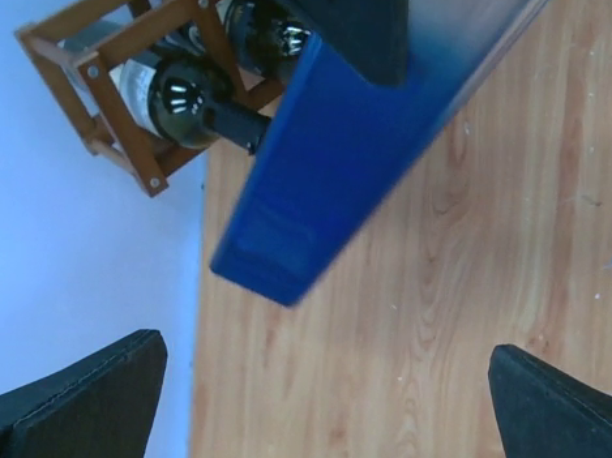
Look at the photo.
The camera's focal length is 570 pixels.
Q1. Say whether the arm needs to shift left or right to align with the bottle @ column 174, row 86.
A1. Left.

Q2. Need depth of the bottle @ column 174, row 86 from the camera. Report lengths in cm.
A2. 43.5 cm.

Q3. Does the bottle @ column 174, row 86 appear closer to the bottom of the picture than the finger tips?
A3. No.

